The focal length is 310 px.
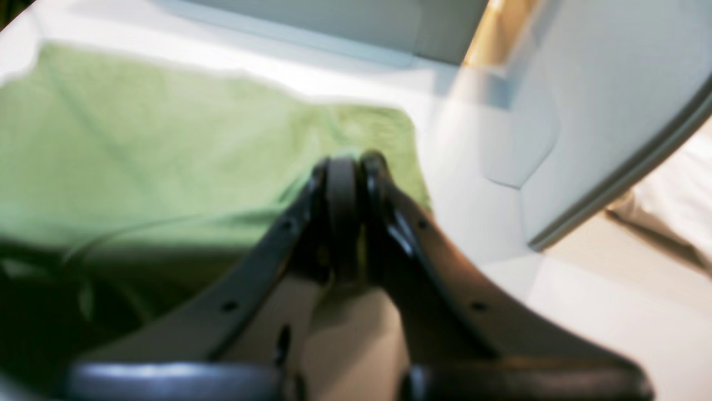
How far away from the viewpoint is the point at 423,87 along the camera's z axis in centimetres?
58.3

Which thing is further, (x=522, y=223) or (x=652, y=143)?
(x=522, y=223)

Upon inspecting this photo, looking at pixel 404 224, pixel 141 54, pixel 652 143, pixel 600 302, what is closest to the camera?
pixel 404 224

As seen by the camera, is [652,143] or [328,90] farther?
[328,90]

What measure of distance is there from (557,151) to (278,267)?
0.421m

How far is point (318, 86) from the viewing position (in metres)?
0.535

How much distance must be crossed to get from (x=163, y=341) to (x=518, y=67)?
0.662 metres

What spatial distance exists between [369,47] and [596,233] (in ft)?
1.733

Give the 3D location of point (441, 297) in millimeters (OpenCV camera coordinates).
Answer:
(17, 19, 61)

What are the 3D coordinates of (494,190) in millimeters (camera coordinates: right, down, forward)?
(206, -15, 455)

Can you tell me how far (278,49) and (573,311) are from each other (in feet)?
2.059

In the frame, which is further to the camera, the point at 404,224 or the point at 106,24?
the point at 106,24

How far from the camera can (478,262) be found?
377mm

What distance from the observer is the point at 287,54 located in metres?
0.579

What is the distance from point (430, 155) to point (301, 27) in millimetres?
407

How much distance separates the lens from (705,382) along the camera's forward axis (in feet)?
1.067

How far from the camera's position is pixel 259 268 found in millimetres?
69

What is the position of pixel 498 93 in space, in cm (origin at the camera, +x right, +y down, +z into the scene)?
(28.1, -21.3, 60.6)

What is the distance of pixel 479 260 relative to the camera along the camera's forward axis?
1.242ft

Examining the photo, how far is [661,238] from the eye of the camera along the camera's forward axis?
17.53 inches

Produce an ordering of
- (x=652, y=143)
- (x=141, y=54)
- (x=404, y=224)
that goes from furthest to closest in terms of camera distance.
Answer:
(x=141, y=54) > (x=652, y=143) > (x=404, y=224)

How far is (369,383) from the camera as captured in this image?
0.864 ft
